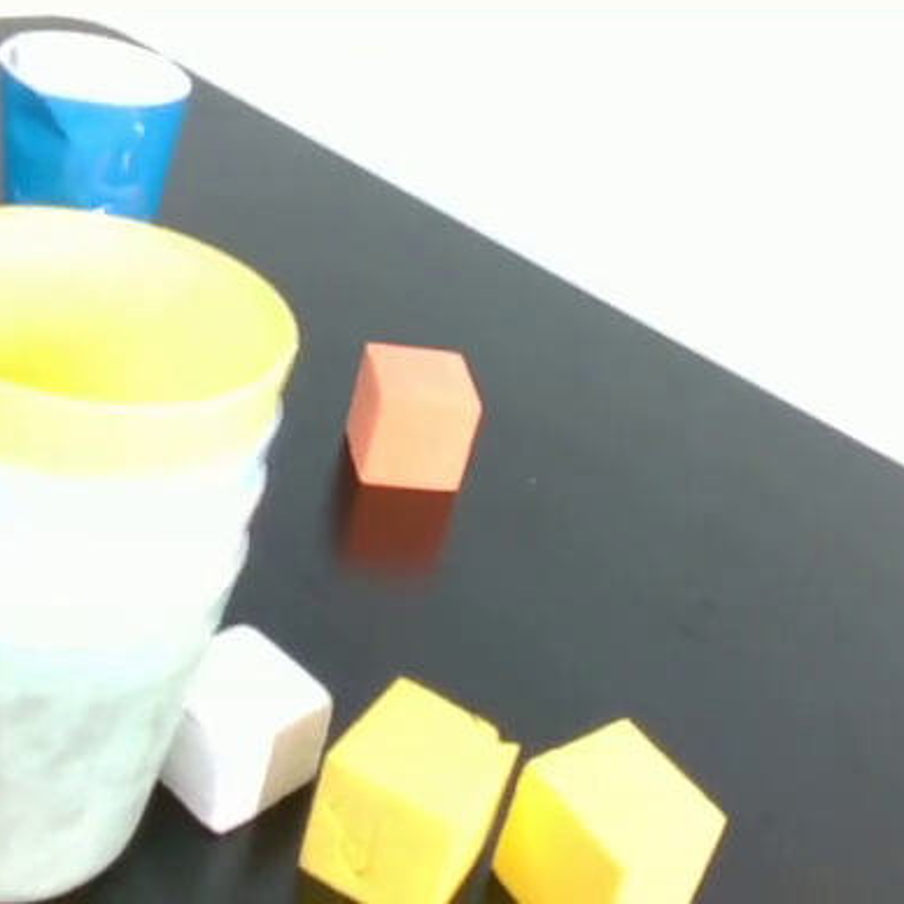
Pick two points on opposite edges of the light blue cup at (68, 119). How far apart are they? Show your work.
Real span ≈ 5.3 cm
Opposite edges: (0, 111), (178, 134)
Span in pixels = √((178 − 0)² + (134 − 111)²) = 179 px
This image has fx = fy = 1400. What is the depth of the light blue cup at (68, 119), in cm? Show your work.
Depth = focal length × real span / span in pixels = 1400 × 5.3 / 179 = 41.5 cm
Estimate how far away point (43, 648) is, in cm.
25.3
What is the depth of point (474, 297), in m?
0.590
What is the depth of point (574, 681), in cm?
39.5
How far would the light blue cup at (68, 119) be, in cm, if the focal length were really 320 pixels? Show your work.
Depth = focal length × real span / span in pixels = 320 × 5.3 / 179 = 9.5 cm
